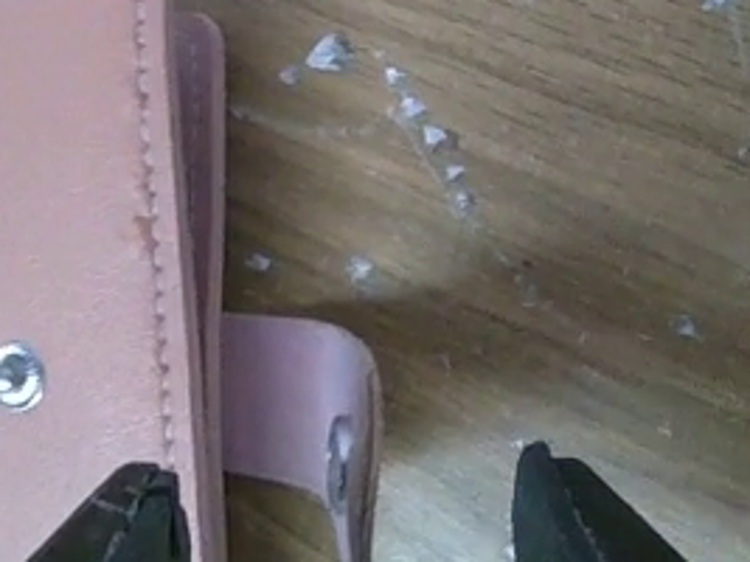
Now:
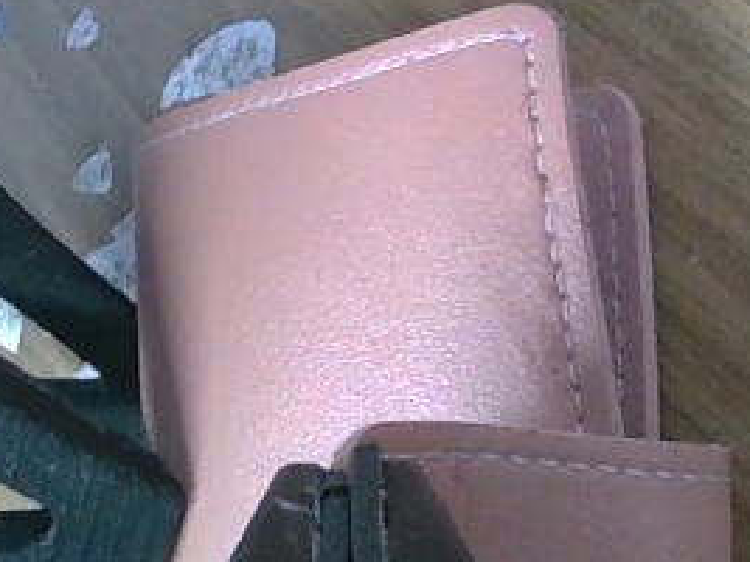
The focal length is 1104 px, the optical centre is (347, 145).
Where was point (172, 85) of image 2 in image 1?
out of view
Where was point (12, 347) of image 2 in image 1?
out of view
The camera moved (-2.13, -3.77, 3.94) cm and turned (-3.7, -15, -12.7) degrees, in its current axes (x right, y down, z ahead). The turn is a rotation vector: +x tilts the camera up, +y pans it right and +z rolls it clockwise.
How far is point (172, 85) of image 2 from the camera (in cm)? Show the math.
Match in image 1: out of view, so can't triangulate
Depth by eye ≈ 18.3 cm
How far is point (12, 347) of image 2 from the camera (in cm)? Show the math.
Match in image 1: out of view, so can't triangulate
Depth by eye ≈ 20.6 cm
